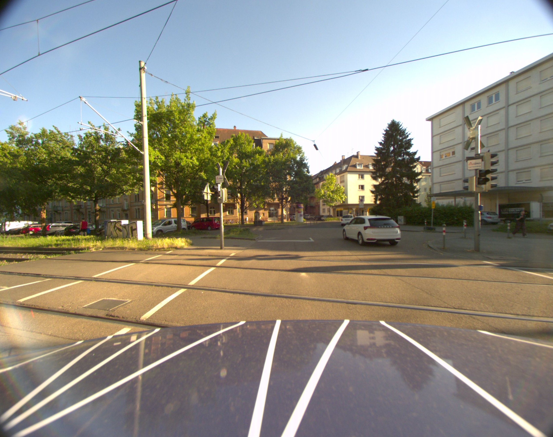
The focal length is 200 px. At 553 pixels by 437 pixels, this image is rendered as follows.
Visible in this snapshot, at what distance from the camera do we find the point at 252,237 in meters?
15.8

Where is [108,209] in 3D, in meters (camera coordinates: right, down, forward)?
(-39.48, -2.13, 47.78)

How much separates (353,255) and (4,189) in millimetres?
29146

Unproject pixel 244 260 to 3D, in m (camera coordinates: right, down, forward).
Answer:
(-1.21, 1.60, 7.62)

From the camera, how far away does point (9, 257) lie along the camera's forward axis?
1089cm

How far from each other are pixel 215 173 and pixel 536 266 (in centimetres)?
2114

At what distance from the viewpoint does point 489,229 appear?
61.4ft

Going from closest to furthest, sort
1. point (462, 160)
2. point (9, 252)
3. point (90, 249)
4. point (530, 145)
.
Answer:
point (90, 249), point (9, 252), point (530, 145), point (462, 160)

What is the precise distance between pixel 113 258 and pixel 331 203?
46.3 meters

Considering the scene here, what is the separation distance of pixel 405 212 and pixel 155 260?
26.6 meters

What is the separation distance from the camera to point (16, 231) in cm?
2903

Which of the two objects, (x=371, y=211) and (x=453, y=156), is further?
(x=453, y=156)

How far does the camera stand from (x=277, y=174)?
28352 millimetres

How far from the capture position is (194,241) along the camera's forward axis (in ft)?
46.2

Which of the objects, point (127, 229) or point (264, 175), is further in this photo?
point (264, 175)

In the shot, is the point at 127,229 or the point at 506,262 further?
the point at 127,229

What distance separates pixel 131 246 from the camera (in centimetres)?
1074

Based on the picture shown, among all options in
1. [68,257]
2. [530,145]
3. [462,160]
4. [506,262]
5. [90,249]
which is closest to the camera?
[506,262]

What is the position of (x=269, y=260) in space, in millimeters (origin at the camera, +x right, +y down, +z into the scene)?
(-273, 1559, 7583)

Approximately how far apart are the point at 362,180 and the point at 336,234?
3963 centimetres

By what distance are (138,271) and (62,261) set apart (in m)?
4.78

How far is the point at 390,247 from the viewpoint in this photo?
389 inches

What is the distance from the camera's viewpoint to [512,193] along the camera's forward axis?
26.4m
